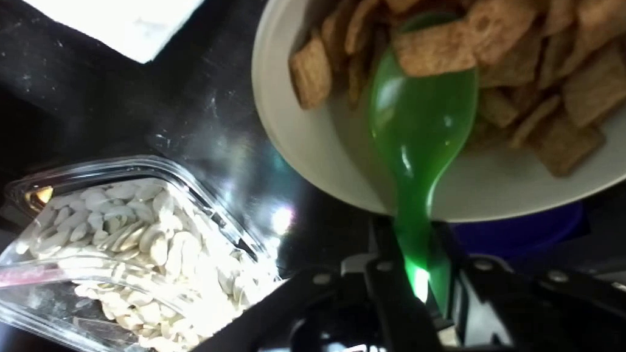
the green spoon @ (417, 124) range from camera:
136 millimeters.
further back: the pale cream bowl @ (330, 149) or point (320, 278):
The pale cream bowl @ (330, 149).
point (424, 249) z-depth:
150 millimeters.
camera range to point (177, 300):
255 millimeters.
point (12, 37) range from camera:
194 millimeters.
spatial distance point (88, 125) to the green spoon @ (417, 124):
176 millimeters.
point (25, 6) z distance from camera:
182 millimeters.
